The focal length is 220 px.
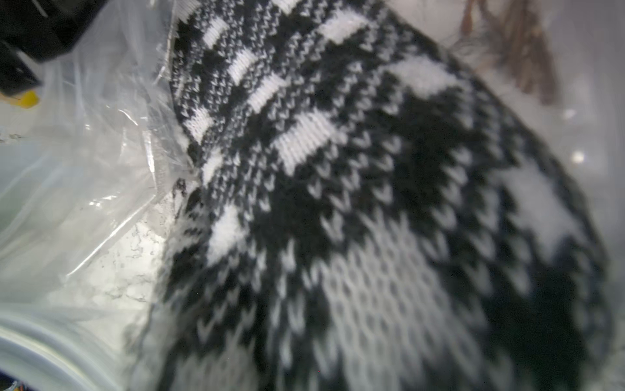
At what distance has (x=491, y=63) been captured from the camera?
0.14 m

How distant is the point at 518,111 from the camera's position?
0.429 feet

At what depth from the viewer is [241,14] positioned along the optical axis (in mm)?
110

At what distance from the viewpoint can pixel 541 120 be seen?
12.6 cm

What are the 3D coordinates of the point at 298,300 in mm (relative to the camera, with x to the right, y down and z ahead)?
(-3, 34, 74)

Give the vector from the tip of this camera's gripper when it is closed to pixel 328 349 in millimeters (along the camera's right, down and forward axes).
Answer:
(4, -19, -47)

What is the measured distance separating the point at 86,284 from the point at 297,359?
366 mm

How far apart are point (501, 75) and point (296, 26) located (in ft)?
0.43

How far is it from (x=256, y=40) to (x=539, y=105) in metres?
0.16

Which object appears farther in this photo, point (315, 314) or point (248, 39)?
point (248, 39)

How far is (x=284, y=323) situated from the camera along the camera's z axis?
0.05 metres

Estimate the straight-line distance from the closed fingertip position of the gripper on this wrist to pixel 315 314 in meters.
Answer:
0.05

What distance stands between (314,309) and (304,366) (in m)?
0.01

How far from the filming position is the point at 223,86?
112mm

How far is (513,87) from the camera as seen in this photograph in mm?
133

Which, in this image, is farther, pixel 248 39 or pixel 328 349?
pixel 248 39

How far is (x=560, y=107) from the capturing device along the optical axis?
124 millimetres

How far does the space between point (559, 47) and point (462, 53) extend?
0.05 meters

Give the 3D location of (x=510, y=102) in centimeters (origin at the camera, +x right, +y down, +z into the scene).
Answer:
(12.4, -5.1, 13.2)

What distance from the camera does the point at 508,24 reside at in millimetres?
136

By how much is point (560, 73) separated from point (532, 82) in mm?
13

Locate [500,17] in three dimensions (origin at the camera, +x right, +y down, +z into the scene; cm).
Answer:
(12.2, -10.3, 13.8)
